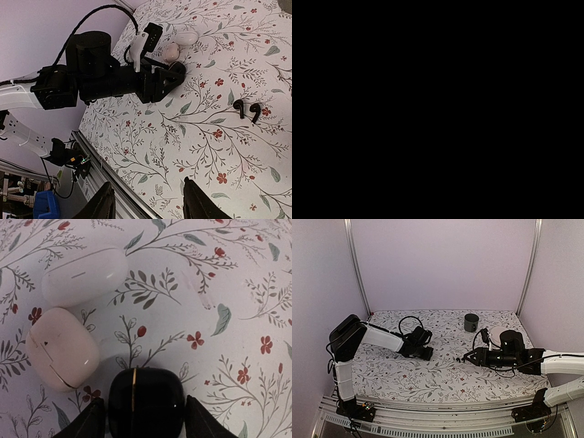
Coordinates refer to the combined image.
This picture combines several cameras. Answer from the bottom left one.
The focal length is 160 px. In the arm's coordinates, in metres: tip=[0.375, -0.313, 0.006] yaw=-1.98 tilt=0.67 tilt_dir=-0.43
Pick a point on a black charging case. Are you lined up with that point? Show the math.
Black charging case: at (146, 397)
Going straight down, the gripper lands at: (145, 404)
Gap right in the image ≈ 0.000 m
Gap up in the image ≈ 0.009 m
Image right, in the arm's axes = (cos(yaw), sin(yaw)) = (cos(-1.98), sin(-1.98)) = (-0.398, -0.917)
Image up, in the arm's axes = (-sin(yaw), cos(yaw)) = (0.917, -0.398)
Move = gap right · image right + gap up · image up = 0.000 · (-0.398, -0.917) + 0.009 · (0.917, -0.398) = (0.008, -0.004) m
Goal = tip + move = (0.375, -0.313) + (0.008, -0.004) = (0.383, -0.317) m
Distance to move = √(0.008² + (-0.004)²) = 0.009 m
Lined up (within 0.02 m)? 0.009 < 0.02, so yes
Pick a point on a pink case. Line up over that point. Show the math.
Pink case: at (61, 346)
Going straight down, the gripper lands at: (145, 404)
Gap right in the image ≈ -0.049 m
Gap up in the image ≈ 0.035 m
Image right, in the arm's axes = (cos(yaw), sin(yaw)) = (cos(-1.98), sin(-1.98)) = (-0.398, -0.917)
Image up, in the arm's axes = (-sin(yaw), cos(yaw)) = (0.917, -0.398)
Move = gap right · image right + gap up · image up = -0.049 · (-0.398, -0.917) + 0.035 · (0.917, -0.398) = (0.052, 0.031) m
Goal = tip + move = (0.375, -0.313) + (0.052, 0.031) = (0.427, -0.282) m
Distance to move = √(0.052² + 0.031²) = 0.061 m
Lined up before moving (within 0.02 m)? 0.061 ≥ 0.02, so no
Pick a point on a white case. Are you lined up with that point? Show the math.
White case: at (84, 276)
Going straight down, the gripper lands at: (145, 404)
Gap right in the image ≈ -0.039 m
Gap up in the image ≈ 0.081 m
Image right, in the arm's axes = (cos(yaw), sin(yaw)) = (cos(-1.98), sin(-1.98)) = (-0.398, -0.917)
Image up, in the arm's axes = (-sin(yaw), cos(yaw)) = (0.917, -0.398)
Move = gap right · image right + gap up · image up = -0.039 · (-0.398, -0.917) + 0.081 · (0.917, -0.398) = (0.090, 0.004) m
Goal = tip + move = (0.375, -0.313) + (0.090, 0.004) = (0.465, -0.309) m
Distance to move = √(0.090² + 0.004²) = 0.090 m
Lined up (within 0.02 m)? 0.090 ≥ 0.02, so no
